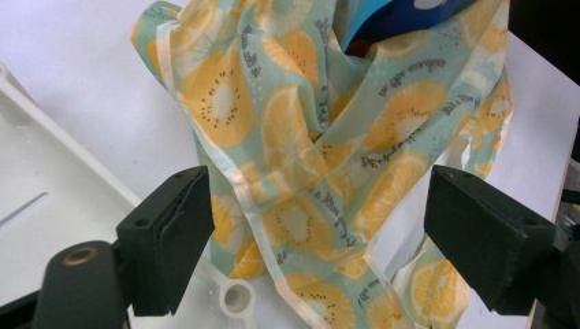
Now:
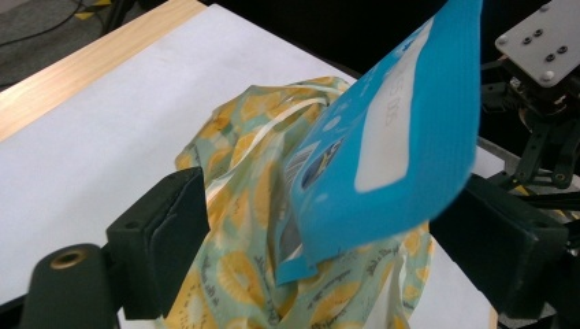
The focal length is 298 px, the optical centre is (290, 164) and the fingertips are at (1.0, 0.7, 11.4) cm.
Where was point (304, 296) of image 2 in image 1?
[383, 65]
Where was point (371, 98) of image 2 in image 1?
out of view
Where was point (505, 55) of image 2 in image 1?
out of view
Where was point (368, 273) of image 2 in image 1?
[444, 111]
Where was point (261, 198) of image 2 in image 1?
out of view
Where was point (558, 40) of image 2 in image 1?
out of view
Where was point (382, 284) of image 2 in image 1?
[458, 130]
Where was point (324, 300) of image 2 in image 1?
[402, 94]
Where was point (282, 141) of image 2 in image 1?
out of view
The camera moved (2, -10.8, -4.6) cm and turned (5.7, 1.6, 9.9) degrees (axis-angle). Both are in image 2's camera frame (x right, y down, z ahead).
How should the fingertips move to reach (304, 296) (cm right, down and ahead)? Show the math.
Match in image 1: (383, 65)
Lens distortion: small
Without the rotation = (383, 65) rotated by (-5.7, -1.6, -9.9) degrees = (356, 84)
Disparity in y = 84 − 296 = -212 px
Pixels from centre = 84 − 164 = -80 px
Depth = (focal length × move down − pixels from centre × move ahead) / disparity = (298 × (-10.8) − (-80) × (-4.6)) / (-212) = (-3218.4 − 368) / (-212) = -3586.4 / (-212) = 16.9 cm
Right of the camera = (x − centre x) × depth / focal length = (304 − 290) × 16.9 / 298 = 0.8 cm
Down from the camera = (y − centre y) × depth / focal length = (296 − 164) × 16.9 / 298 = 7.5 cm
From the fingertips = (right, down, depth) − fingertips = (0.8, 7.5, 16.9) − (1.0, 0.7, 11.4) = (-0.2, 6.8, 5.5) cm
Would the fingertips close on that exact spot? no
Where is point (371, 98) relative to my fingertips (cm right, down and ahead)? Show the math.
Match in image 1: out of view, so can't triangulate
Depth by eye ≈ 11.7 cm
Right of the camera = (x − centre x) × depth / focal length = (371 − 290) × 11.7 / 298 = 3.2 cm
Down from the camera = (y − centre y) × depth / focal length = (98 − 164) × 11.7 / 298 = -2.6 cm
From the fingertips = (right, down, depth) − fingertips = (3.2, -2.6, 11.7) − (1.0, 0.7, 11.4) = (2.2, -3.3, 0.3) cm
Would the fingertips close on that exact spot? no
